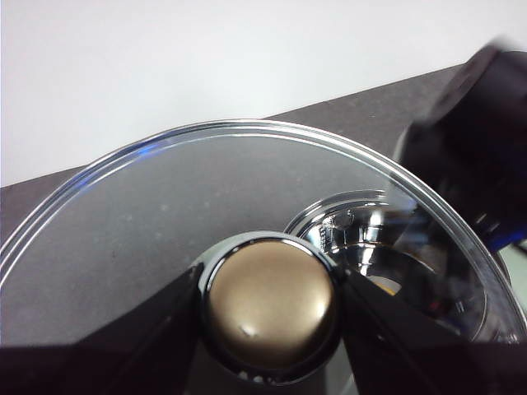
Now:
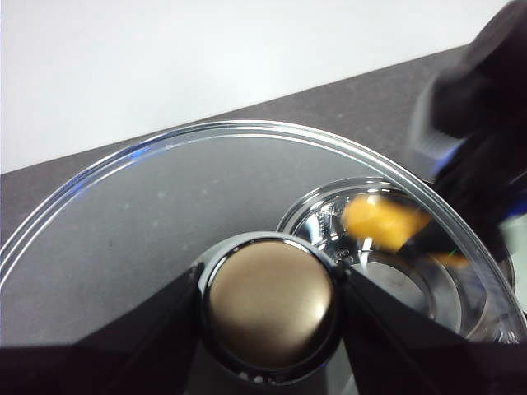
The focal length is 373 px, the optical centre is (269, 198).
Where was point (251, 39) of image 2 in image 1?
[254, 56]
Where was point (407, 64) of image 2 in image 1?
[406, 82]
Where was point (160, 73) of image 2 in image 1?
[165, 89]
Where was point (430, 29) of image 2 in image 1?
[428, 49]
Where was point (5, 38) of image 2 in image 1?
[14, 52]
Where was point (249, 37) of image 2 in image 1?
[252, 55]
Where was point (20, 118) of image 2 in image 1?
[27, 131]
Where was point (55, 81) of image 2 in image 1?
[62, 95]
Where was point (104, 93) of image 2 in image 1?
[110, 107]
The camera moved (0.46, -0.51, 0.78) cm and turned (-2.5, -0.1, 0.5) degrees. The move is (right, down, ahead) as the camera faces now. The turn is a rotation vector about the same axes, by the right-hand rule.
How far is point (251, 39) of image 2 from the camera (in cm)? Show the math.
In image 1: (254, 56)
Lens distortion: small
Corrected for the turn = (254, 56) rotated by (2.5, 0.1, -0.5) degrees = (253, 37)
Parallax in x = 253 - 251 = 2 px, too small to triangulate
Estimated depth ~ 76.2 cm
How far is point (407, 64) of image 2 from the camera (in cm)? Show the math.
In image 1: (406, 82)
Lens distortion: small
Corrected for the turn = (406, 82) rotated by (2.5, 0.1, -0.5) degrees = (408, 63)
Parallax in x = 408 - 407 = 1 px, too small to triangulate
Estimated depth ~ 88.8 cm
